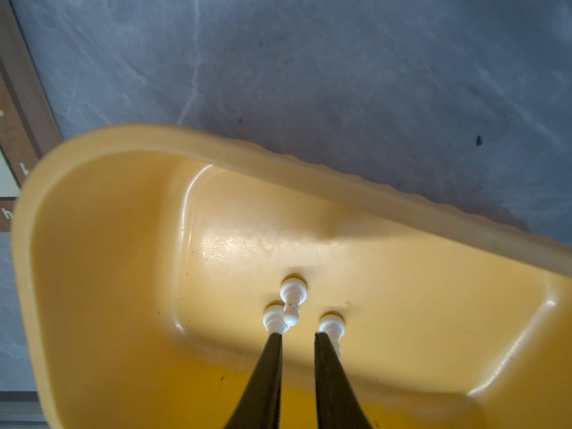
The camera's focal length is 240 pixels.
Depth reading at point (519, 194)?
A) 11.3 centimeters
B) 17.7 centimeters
A
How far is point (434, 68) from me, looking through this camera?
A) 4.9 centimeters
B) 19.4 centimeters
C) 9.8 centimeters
C
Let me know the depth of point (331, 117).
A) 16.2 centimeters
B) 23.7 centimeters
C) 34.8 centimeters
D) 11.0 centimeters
D
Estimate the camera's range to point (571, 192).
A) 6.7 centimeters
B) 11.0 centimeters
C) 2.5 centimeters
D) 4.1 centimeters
B
